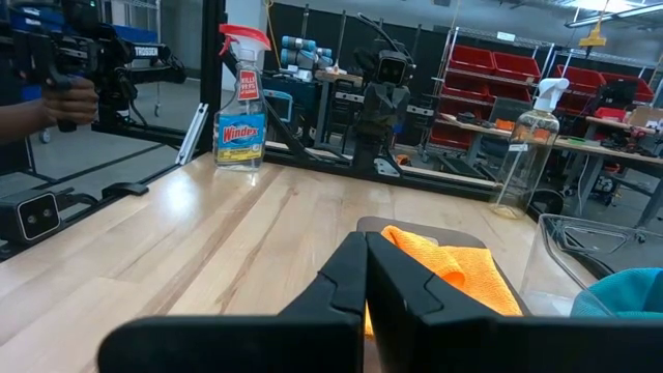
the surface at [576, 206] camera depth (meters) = 3.24
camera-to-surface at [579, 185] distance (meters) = 3.29
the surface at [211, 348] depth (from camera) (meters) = 0.04
